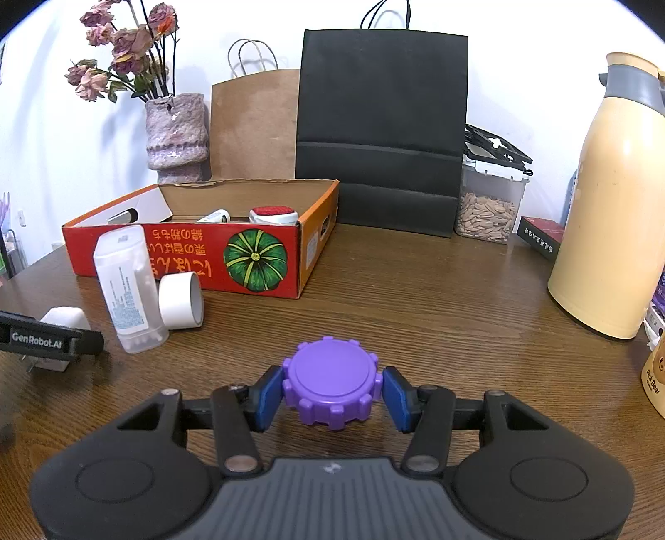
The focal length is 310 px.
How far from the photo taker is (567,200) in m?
0.449

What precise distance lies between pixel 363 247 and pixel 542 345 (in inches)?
9.63

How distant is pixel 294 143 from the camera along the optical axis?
47.2cm

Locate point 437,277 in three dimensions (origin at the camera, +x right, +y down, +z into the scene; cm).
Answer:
(11.4, -2.5, 32.6)

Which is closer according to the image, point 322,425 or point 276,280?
point 322,425

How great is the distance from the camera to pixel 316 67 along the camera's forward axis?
371 millimetres

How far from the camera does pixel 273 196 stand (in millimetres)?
452

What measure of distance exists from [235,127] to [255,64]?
152mm

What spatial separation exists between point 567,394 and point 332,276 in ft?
0.810

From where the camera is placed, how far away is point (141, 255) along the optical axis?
0.589ft

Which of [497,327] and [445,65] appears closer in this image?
[497,327]

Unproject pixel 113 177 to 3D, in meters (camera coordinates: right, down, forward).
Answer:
(-0.634, -0.355, 0.671)

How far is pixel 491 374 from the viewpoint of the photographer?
7.84 inches

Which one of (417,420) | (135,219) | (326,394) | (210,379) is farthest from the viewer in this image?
(135,219)

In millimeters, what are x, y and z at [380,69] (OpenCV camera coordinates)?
(68, -334, 353)

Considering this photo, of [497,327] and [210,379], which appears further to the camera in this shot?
[497,327]

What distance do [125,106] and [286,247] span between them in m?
0.761

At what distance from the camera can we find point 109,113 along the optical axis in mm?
571

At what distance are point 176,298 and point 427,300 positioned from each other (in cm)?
22.0

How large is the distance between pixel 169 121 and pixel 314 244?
0.426m

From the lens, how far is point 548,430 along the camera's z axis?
0.059m

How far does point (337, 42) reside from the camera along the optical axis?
13.60 inches

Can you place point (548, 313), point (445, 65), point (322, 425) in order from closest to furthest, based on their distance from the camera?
point (322, 425) < point (548, 313) < point (445, 65)
